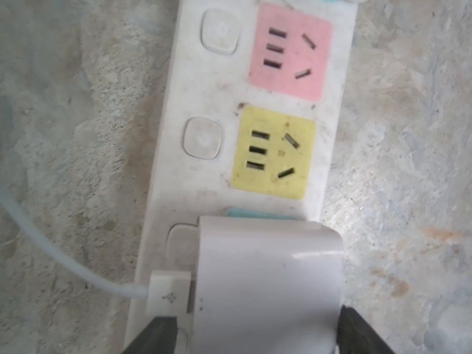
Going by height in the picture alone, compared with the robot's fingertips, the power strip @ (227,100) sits higher.
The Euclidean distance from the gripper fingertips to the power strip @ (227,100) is 8.0 cm.
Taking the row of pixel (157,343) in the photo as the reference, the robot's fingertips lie above it.
